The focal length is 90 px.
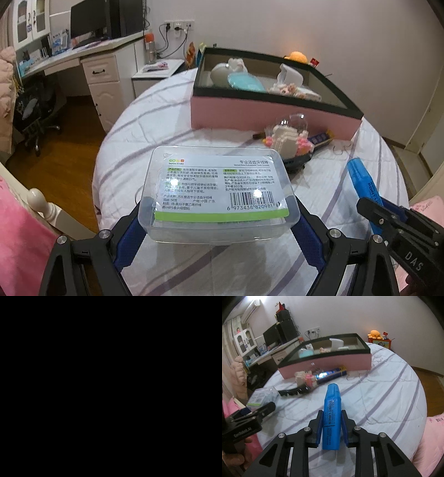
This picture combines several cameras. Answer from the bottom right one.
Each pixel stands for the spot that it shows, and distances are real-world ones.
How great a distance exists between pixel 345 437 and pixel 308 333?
1.571 metres

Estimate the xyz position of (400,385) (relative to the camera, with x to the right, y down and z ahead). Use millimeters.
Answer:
(158, -14, 149)

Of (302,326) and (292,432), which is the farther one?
(302,326)

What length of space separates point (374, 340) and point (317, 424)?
4.088 feet

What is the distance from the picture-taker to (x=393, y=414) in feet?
0.375

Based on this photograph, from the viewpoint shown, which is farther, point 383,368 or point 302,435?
point 383,368

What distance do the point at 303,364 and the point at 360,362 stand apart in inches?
6.07

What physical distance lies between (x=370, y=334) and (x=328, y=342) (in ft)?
3.133

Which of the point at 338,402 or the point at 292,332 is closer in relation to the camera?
the point at 338,402

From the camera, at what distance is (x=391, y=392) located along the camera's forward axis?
144mm

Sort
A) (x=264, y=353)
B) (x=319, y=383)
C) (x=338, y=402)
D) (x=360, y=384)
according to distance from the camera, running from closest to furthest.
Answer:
1. (x=338, y=402)
2. (x=360, y=384)
3. (x=319, y=383)
4. (x=264, y=353)

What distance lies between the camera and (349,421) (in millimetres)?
90

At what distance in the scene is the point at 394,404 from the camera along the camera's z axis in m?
0.126

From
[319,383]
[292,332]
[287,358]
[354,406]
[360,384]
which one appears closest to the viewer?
[354,406]

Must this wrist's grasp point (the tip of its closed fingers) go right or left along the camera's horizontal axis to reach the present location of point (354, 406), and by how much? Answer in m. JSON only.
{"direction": "right", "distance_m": 0.040}

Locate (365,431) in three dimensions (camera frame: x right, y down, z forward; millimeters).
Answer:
(32, 38, 70)

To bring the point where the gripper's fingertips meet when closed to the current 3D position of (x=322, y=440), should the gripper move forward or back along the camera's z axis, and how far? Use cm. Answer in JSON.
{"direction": "back", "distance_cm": 3.4}

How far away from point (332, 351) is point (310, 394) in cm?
11.3

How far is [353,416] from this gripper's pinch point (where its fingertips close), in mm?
36

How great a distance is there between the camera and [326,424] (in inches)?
4.00

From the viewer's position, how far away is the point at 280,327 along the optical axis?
828mm

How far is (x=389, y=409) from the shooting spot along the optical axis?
12.3 cm

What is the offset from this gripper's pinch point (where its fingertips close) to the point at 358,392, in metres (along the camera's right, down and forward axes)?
(0.053, -0.034, 0.036)

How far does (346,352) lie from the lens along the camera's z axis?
18.7 centimetres

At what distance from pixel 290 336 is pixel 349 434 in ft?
4.856

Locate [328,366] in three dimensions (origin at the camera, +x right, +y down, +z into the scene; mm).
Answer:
(-8, -66, 219)

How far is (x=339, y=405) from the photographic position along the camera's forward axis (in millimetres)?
114
